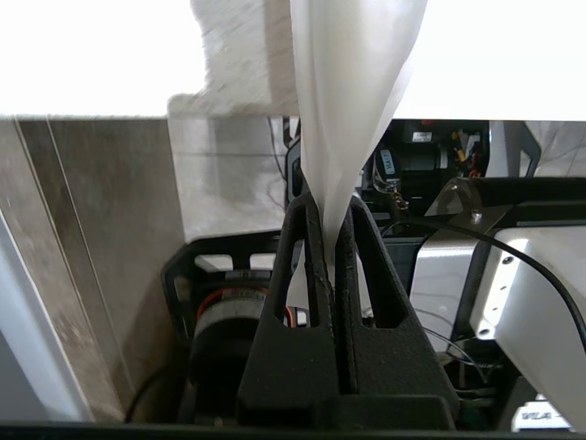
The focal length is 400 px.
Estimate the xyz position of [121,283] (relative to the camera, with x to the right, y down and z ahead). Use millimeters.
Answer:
(-342, 126, 788)

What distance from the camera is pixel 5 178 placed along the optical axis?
51.4 centimetres

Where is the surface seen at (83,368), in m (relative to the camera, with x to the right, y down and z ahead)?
(-0.374, 0.264, 0.703)

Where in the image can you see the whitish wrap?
[354, 91]

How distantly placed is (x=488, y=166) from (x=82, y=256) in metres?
0.932

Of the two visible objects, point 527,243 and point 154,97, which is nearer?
point 154,97

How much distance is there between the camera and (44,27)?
0.198 m

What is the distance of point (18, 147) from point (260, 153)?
2.453 ft

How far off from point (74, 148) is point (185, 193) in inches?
24.47

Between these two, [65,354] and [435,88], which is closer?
[435,88]

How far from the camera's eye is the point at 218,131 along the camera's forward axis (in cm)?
115.2

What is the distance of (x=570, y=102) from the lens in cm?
22.8

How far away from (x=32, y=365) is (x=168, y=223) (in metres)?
0.536

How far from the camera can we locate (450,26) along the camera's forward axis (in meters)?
0.203

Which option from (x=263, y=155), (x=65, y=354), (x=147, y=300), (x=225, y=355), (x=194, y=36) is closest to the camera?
(x=194, y=36)

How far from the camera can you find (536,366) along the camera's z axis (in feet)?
1.169

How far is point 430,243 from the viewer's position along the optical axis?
36.5cm

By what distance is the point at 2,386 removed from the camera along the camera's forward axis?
2.285ft
